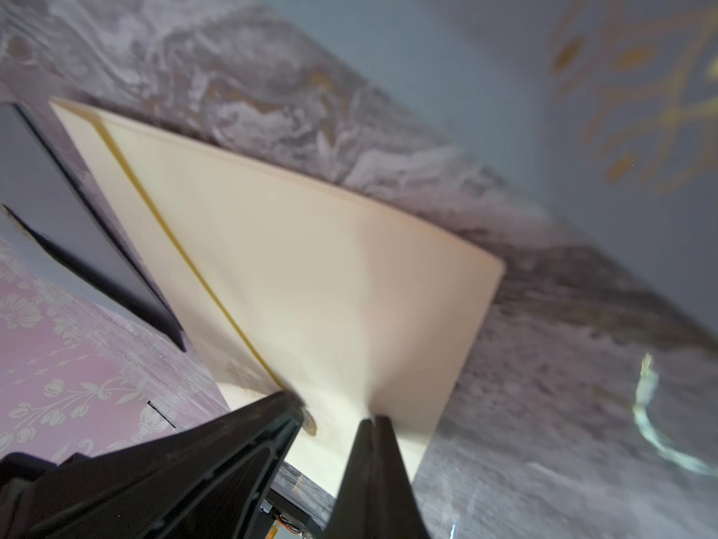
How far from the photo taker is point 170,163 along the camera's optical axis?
70 mm

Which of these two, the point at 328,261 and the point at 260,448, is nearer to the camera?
the point at 328,261

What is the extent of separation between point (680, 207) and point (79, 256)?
225 mm

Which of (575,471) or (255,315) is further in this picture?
(255,315)

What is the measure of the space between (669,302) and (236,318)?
108mm

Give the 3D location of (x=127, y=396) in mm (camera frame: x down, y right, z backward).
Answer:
(216, -421, -574)

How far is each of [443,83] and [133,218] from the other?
10.4 cm

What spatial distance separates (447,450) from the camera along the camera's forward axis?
8.8 cm

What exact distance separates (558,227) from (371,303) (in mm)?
37

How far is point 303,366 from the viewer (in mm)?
101

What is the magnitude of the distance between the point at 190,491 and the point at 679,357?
0.422 feet

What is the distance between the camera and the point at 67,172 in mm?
111

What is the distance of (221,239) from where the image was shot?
7.9 centimetres

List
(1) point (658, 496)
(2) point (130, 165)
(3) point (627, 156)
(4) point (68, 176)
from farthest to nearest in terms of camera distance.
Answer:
1. (4) point (68, 176)
2. (2) point (130, 165)
3. (1) point (658, 496)
4. (3) point (627, 156)

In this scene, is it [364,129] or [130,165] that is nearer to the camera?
[364,129]

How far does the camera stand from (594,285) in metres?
0.04

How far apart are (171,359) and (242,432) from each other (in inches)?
5.67

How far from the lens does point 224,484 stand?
11.9cm

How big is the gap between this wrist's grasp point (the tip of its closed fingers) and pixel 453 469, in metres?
0.03

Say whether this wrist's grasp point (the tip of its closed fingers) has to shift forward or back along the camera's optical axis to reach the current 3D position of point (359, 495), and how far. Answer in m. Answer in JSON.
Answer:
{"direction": "back", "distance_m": 0.029}

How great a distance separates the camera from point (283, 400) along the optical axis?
0.12m

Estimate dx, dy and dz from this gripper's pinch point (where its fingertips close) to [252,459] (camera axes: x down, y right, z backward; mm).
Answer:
(18, -45, -22)

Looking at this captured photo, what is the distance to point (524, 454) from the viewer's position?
70 millimetres

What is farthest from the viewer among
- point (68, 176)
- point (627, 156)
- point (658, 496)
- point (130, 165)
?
point (68, 176)

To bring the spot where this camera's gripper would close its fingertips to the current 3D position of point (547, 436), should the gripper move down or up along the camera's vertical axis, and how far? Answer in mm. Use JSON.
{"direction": "up", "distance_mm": 17}

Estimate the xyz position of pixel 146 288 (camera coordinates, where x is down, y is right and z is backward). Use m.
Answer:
(0.008, -0.096, -0.141)

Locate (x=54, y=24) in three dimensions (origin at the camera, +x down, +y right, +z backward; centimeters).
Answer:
(-4.8, -6.3, -6.5)
